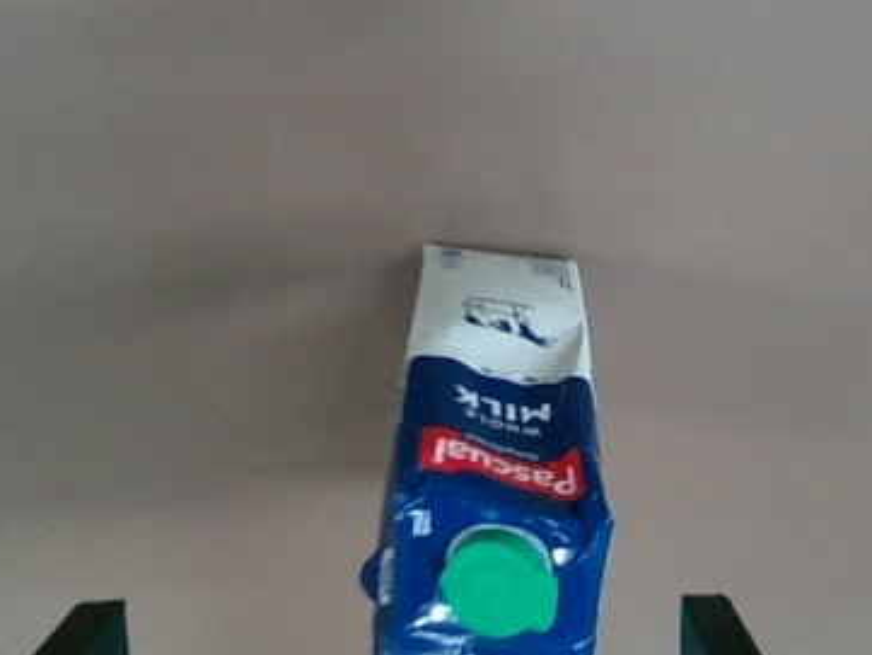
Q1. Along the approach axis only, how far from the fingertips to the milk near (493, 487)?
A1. 13.1 cm

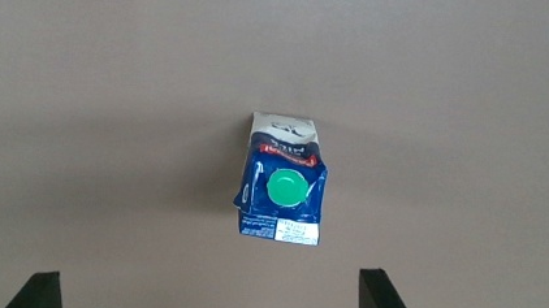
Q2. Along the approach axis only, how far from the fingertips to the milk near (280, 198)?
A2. 26.6 cm

